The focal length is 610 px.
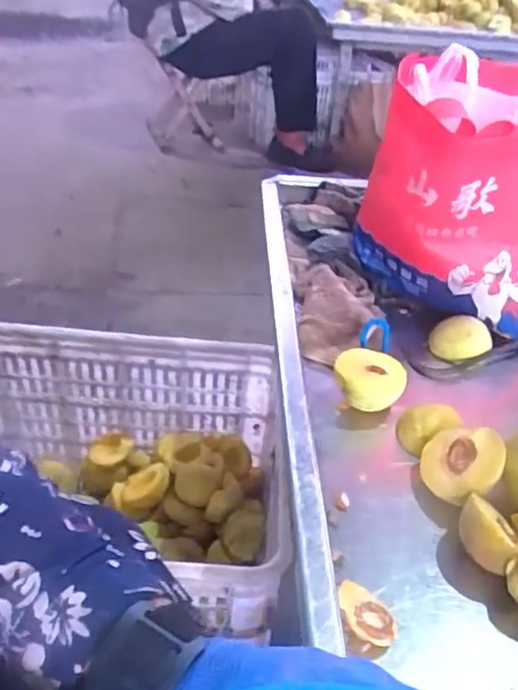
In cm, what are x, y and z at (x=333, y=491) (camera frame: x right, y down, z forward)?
(5.9, 11.7, 46.9)

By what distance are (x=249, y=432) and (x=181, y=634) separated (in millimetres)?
630

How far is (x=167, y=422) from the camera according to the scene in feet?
2.82

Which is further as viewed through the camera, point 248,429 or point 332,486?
point 248,429

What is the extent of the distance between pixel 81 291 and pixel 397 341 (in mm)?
920

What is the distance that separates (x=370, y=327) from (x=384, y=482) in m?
0.17

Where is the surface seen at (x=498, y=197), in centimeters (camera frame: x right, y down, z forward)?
(22.4, -13.6, 56.6)

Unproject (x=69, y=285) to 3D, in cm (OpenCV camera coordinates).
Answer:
(-42.8, -13.1, 141.8)

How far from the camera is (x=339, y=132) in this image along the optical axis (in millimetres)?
2090

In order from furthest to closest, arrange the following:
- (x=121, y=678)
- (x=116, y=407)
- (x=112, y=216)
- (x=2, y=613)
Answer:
(x=112, y=216), (x=116, y=407), (x=2, y=613), (x=121, y=678)

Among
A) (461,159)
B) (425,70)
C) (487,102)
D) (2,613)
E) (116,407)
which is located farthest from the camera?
(116,407)

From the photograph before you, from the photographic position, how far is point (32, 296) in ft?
4.48

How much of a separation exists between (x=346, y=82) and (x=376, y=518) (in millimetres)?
1757

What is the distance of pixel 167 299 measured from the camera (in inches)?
53.55

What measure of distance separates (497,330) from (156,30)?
1490 mm

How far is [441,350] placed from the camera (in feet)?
2.04

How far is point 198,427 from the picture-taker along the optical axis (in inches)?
33.95

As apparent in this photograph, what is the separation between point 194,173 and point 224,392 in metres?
1.22

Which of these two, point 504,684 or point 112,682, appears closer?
point 112,682

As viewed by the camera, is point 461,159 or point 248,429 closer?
point 461,159

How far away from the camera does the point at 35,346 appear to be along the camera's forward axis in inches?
31.22

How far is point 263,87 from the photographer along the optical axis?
6.418 ft

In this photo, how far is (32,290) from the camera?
54.49 inches
